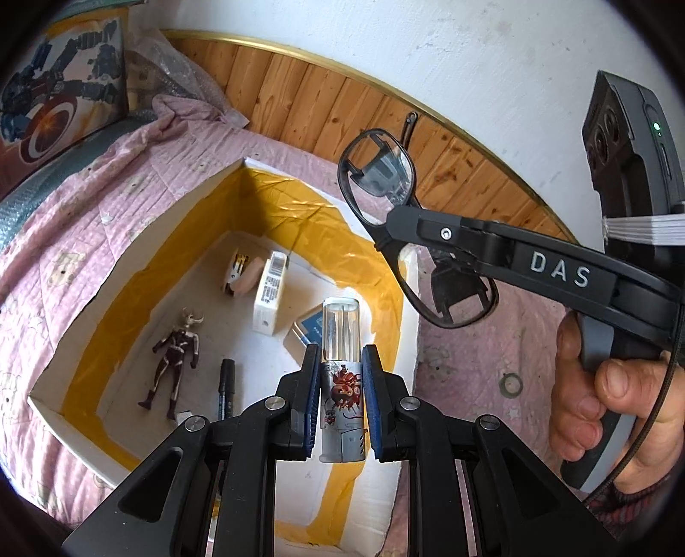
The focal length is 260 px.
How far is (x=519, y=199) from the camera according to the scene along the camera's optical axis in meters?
0.56

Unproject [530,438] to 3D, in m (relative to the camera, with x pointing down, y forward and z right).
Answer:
(0.288, 0.331, 0.357)

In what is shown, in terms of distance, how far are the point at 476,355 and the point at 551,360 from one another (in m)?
0.36

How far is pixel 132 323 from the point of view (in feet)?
0.59

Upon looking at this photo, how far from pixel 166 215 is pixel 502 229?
22.3 centimetres

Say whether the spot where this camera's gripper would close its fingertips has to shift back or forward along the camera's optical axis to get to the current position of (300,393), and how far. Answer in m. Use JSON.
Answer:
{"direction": "back", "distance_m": 0.045}

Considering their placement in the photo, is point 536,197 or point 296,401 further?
point 536,197

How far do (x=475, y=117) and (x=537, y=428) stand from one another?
68.0 centimetres

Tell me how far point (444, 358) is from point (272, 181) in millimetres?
340

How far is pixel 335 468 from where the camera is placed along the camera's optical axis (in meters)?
0.20

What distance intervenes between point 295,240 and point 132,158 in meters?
0.36

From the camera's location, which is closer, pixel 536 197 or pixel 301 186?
pixel 301 186

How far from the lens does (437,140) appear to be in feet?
1.69

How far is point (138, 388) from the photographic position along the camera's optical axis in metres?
0.18

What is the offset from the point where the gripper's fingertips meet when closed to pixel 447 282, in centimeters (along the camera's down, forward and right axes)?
(-3.5, 1.2, 6.2)

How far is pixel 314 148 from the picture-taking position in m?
0.58

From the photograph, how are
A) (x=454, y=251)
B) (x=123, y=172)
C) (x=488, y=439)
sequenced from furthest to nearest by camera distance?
(x=123, y=172) → (x=454, y=251) → (x=488, y=439)

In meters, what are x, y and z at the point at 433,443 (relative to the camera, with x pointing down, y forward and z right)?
(0.044, 0.060, 0.026)

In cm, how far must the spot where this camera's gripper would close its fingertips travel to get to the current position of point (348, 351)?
1.4

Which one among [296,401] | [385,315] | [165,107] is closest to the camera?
[296,401]

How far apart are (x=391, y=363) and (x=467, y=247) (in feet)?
0.48

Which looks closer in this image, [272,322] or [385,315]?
[272,322]

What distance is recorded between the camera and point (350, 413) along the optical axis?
0.10 metres

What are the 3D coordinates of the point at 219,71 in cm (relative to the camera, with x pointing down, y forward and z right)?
(-51.7, 43.7, -29.0)

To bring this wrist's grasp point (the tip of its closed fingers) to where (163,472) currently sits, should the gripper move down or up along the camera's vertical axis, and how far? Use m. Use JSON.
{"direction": "down", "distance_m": 0.018}

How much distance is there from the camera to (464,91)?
0.42 meters

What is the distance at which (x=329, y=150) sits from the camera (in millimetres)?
582
